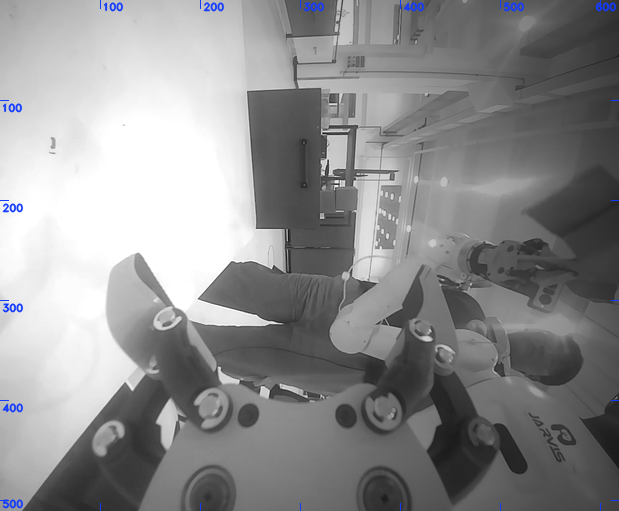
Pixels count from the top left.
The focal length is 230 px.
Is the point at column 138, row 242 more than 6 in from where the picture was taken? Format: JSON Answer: {"result": true}
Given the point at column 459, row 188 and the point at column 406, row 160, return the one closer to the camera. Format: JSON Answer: {"result": "point at column 459, row 188"}
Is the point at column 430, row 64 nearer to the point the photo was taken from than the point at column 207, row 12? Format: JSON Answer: {"result": false}
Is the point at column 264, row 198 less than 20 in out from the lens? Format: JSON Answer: {"result": false}
